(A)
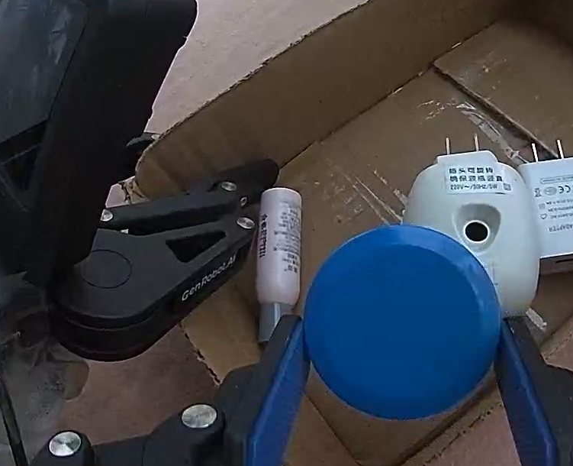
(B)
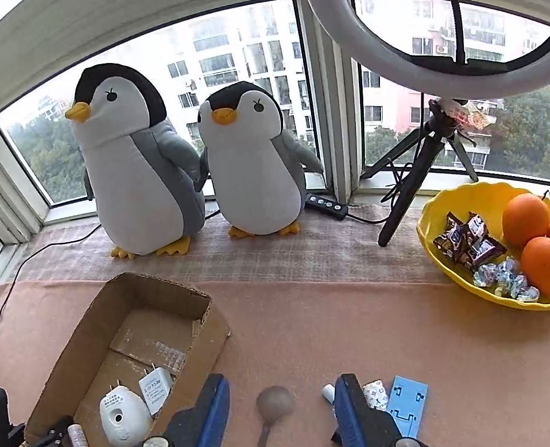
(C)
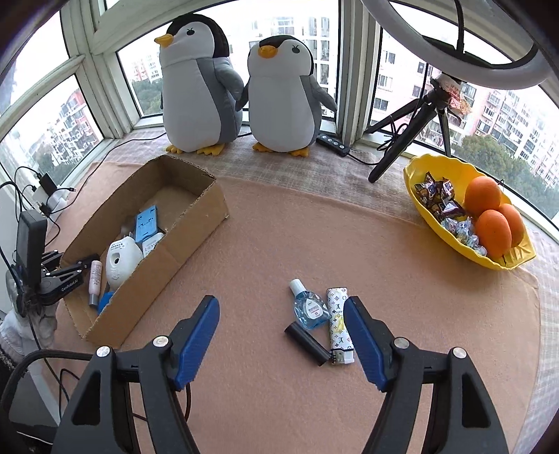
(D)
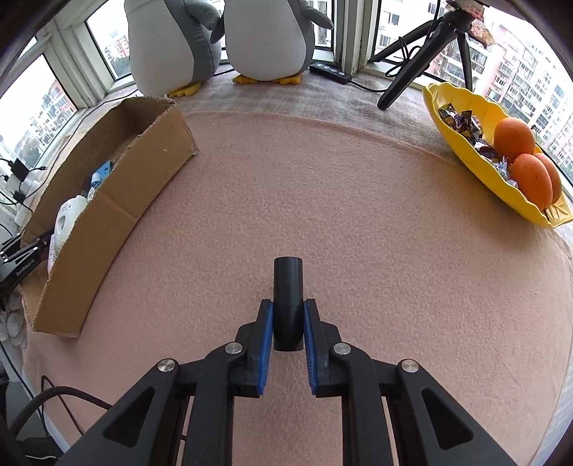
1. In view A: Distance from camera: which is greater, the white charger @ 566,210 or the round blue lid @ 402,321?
the white charger
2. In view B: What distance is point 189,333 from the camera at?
38.0 cm
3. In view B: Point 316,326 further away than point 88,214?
no
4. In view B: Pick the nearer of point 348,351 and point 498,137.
point 348,351
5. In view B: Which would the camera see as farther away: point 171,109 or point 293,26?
point 171,109
